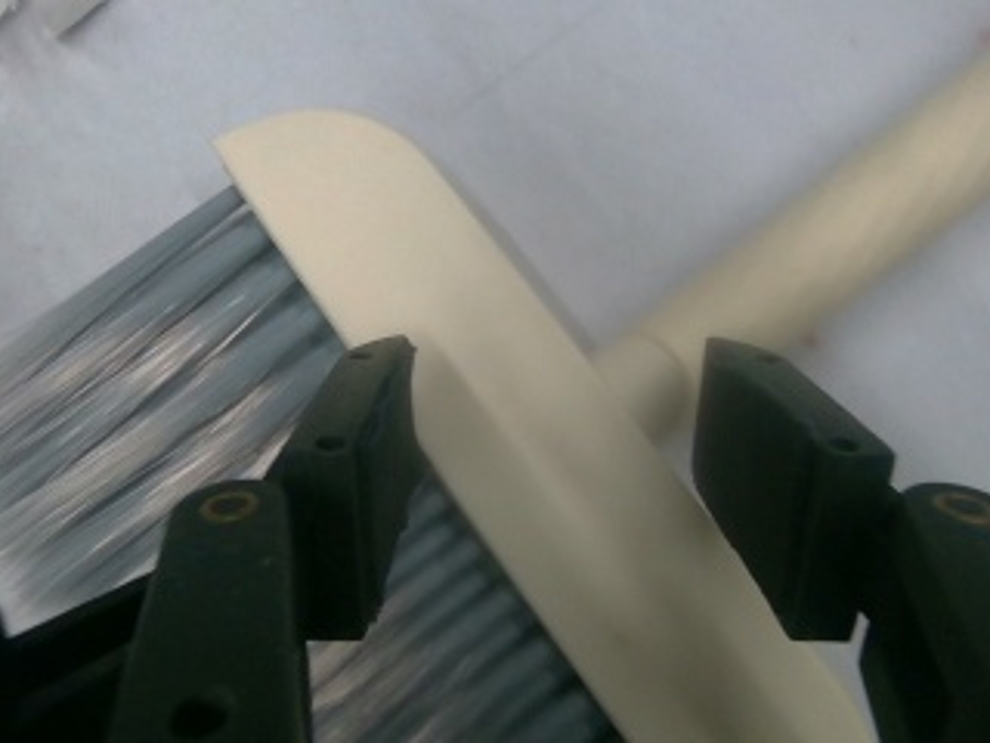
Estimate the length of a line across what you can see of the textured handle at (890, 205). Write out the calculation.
Physical size ≈ 2.1 cm
Edges: (854, 156), (919, 243)
Size in the image = √((919 − 854)² + (243 − 156)²) = 109 px
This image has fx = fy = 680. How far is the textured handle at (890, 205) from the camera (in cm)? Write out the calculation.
Distance = focal length × physical size ÷ size in the image = 680 × 2.1 ÷ 109 = 13.1 cm
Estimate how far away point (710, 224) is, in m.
0.14
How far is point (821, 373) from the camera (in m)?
0.13
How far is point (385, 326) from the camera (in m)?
0.10
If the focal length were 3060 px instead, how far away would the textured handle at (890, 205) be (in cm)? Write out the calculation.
Distance = focal length × physical size ÷ size in the image = 3060 × 2.1 ÷ 109 = 59.0 cm
